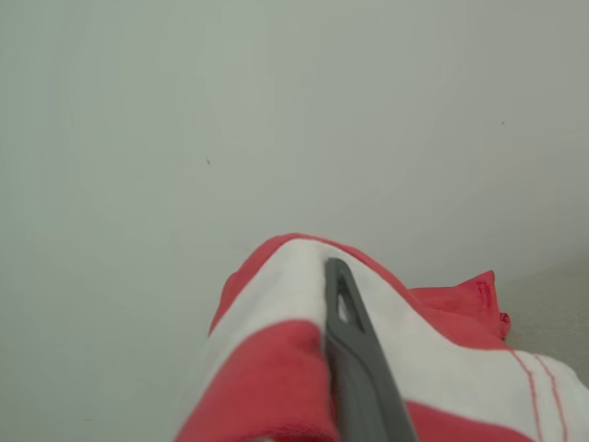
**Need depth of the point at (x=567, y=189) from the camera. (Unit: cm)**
76.5 cm

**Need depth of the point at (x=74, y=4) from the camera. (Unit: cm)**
61.4 cm

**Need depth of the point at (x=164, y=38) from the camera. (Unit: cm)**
63.7 cm

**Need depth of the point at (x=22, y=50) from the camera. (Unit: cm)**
61.7 cm

